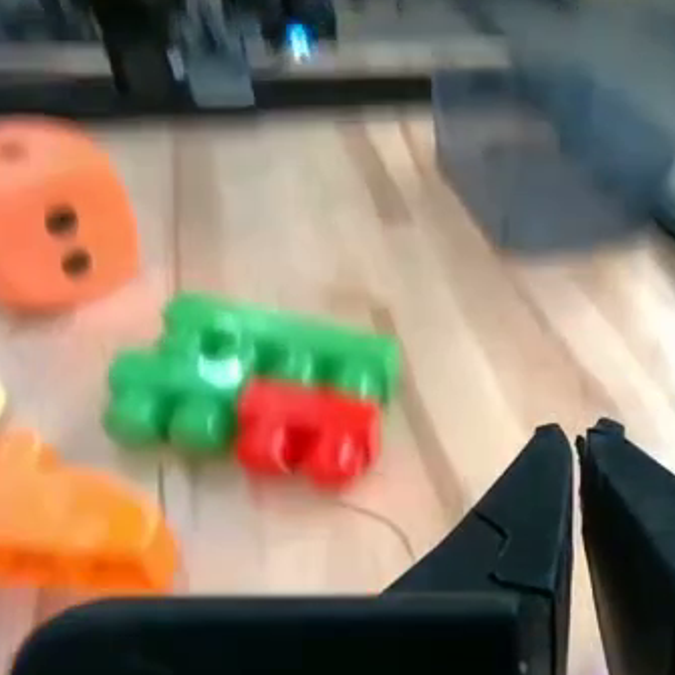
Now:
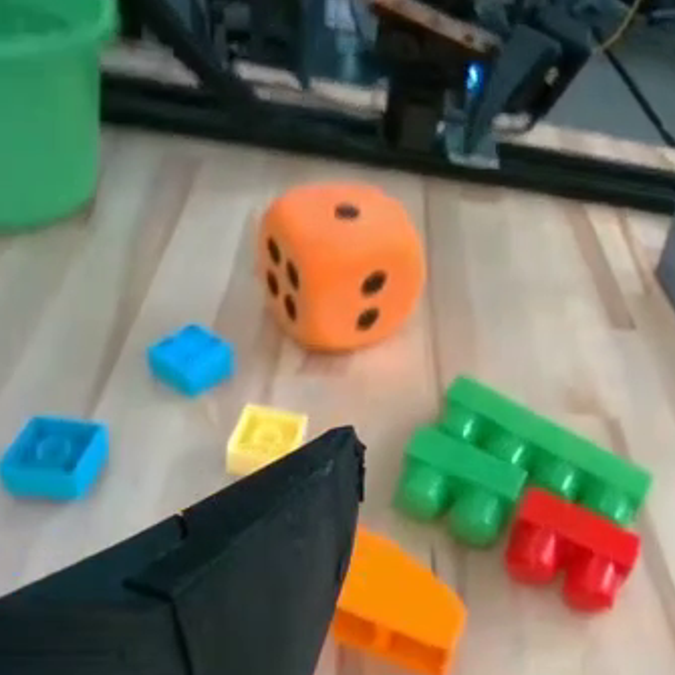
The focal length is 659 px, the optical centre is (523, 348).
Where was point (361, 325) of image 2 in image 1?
[71, 272]
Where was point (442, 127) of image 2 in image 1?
[181, 69]
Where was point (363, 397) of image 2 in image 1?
[87, 345]
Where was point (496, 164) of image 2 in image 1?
[250, 93]
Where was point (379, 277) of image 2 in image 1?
[66, 212]
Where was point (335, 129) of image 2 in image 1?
[55, 90]
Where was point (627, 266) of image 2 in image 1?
[407, 167]
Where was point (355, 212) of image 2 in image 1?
[21, 150]
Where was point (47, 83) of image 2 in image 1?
out of view
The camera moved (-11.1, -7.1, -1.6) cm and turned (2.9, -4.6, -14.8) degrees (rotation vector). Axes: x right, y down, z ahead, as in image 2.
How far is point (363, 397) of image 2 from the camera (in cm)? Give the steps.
Same point in image 1: (87, 345)
Lens distortion: small
Without the rotation = (87, 345) rotated by (-2.9, 4.6, 14.8) degrees = (170, 278)
Parallax in x = 170 - 363 = -193 px
Pixels from centre = 170 - 523 = -353 px
Depth = (focal length × move right - pixels from centre × move ahead) / parallax = (659 × (-11.1) - (-353) × (-1.6)) / (-193) = (-7314.9 - 564.8) / (-193) = -7879.7 / (-193) = 40.8 cm
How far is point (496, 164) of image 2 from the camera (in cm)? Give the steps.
Same point in image 1: (250, 93)
Lens distortion: small
Without the rotation = (250, 93) rotated by (-2.9, 4.6, 14.8) degrees = (380, 85)
Parallax in x = 380 - 496 = -116 px
Pixels from centre = 380 - 523 = -143 px
Depth = (focal length × move right - pixels from centre × move ahead) / parallax = (659 × (-11.1) - (-143) × (-1.6)) / (-116) = (-7314.9 - 228.8) / (-116) = -7543.7 / (-116) = 65.0 cm
